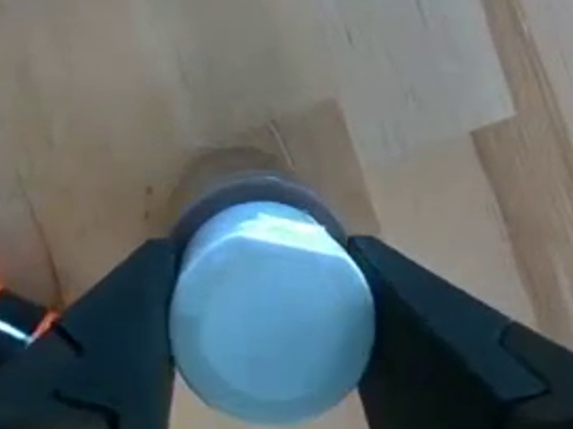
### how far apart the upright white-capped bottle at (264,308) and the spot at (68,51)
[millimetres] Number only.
117

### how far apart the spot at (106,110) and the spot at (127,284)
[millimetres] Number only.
104

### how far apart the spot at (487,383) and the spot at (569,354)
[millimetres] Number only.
12

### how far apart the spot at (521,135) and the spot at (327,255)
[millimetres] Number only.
116

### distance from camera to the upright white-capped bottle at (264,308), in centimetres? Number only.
8.9

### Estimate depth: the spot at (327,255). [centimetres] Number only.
9.1

